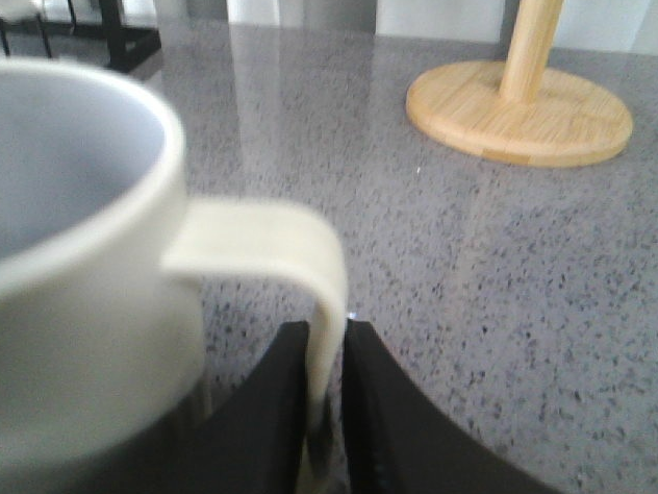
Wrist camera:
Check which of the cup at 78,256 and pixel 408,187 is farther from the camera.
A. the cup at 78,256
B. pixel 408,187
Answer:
B
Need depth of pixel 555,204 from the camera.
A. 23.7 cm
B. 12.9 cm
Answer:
A
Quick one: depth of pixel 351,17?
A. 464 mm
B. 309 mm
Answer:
A
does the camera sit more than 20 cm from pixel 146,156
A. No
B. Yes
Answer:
A
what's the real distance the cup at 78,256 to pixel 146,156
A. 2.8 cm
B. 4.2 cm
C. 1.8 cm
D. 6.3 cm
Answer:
B
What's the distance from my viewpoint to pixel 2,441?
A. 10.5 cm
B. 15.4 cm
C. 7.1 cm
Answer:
C
